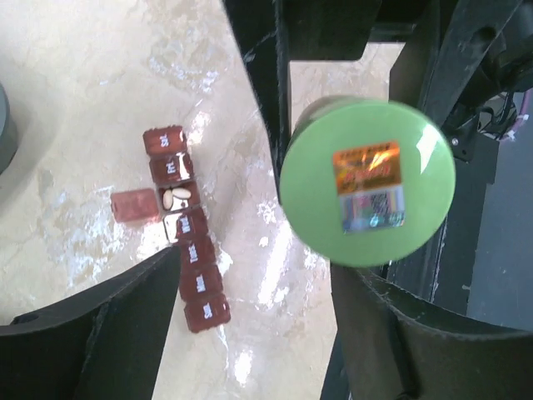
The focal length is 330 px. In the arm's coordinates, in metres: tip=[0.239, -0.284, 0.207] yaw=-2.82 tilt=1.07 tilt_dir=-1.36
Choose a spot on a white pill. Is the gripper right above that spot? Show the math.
White pill: pixel (181, 193)
Where the gripper would land: (225, 266)
Error right in the picture ≈ -0.046 m
Error up in the picture ≈ 0.069 m
Picture right, in the arm's axes = (cos(yaw), sin(yaw)) = (cos(-2.82), sin(-2.82)) = (-0.949, -0.316)
Picture up, in the arm's axes = (-sin(yaw), cos(yaw)) = (0.316, -0.949)
Move = error right × picture right + error up × picture up = -0.046 × (-0.949, -0.316) + 0.069 × (0.316, -0.949) = (0.065, -0.051) m
Goal = tip + move = (0.239, -0.284) + (0.065, -0.051) = (0.304, -0.335) m
Length of the move = √(0.065² + (-0.051)²) = 0.083 m
Lined up (within 0.02 m)? 0.083 ≥ 0.02, so no
